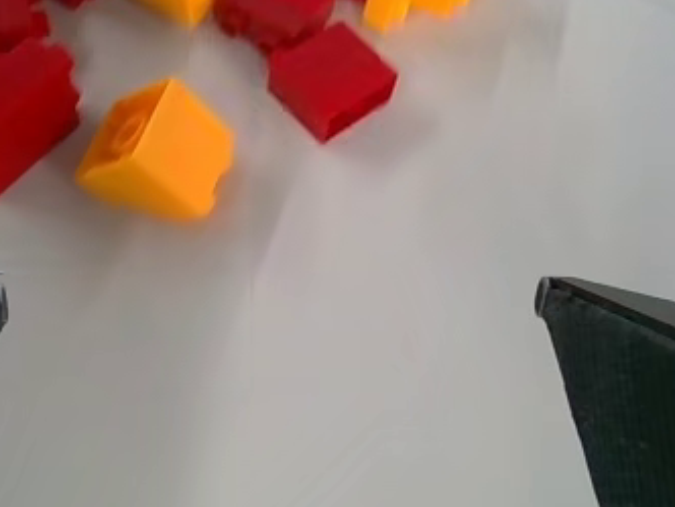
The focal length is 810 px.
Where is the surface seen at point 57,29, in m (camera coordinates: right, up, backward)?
(-0.092, 0.074, -0.253)

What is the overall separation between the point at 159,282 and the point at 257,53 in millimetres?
88

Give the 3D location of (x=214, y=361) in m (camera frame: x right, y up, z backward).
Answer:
(-0.033, -0.029, -0.215)

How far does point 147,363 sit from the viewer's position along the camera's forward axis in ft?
0.692

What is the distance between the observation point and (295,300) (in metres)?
0.228

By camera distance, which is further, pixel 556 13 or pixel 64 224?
pixel 556 13

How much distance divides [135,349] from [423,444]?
0.081 m

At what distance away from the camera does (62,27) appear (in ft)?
0.833

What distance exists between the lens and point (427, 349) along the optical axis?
0.229 meters

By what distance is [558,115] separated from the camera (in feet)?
0.915

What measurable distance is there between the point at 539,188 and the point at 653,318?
0.184 m

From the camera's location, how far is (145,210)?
22.9cm

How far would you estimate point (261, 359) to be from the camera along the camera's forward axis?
0.218 m

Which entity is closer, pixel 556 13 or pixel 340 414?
pixel 340 414

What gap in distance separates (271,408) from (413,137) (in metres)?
0.101

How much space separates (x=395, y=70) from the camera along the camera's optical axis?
253 mm

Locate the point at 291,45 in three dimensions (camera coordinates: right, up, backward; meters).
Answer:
(-0.015, 0.066, -0.253)

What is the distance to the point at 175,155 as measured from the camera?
21.4 cm

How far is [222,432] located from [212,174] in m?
0.072

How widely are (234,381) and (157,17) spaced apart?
128 millimetres
